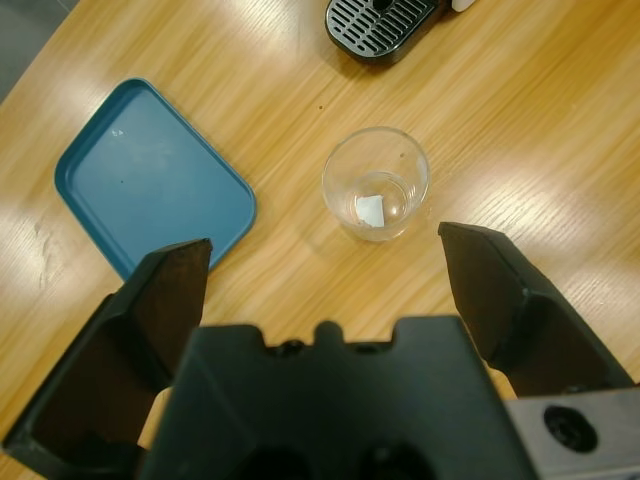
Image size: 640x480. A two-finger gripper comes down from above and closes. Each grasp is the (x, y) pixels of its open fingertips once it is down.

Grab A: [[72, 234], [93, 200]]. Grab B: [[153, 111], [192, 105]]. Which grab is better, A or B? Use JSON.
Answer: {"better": "A", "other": "slips"}

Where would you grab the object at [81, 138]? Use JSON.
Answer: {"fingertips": [[158, 125], [186, 90]]}

